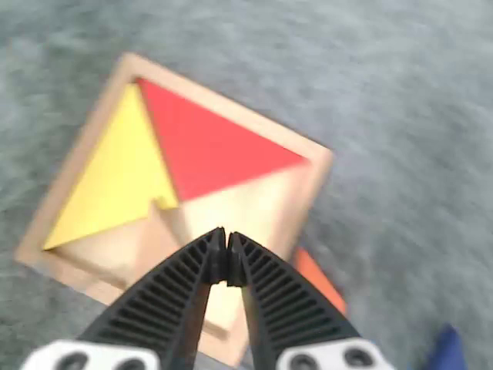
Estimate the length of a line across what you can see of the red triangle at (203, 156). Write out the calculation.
True size ≈ 4.8 cm
Opposite edges: (182, 199), (223, 117)
Size in the image = √((223 − 182)² + (199 − 117)²) = 92 px
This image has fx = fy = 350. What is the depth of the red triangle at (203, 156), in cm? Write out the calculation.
Distance from the camera = focal length × true size ÷ size in the image = 350 × 4.8 ÷ 92 = 18.3 cm
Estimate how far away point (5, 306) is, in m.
0.177
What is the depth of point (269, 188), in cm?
19.0
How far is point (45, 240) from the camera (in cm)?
17.3
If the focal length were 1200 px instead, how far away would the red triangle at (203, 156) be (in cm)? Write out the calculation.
Distance from the camera = focal length × true size ÷ size in the image = 1200 × 4.8 ÷ 92 = 62.6 cm
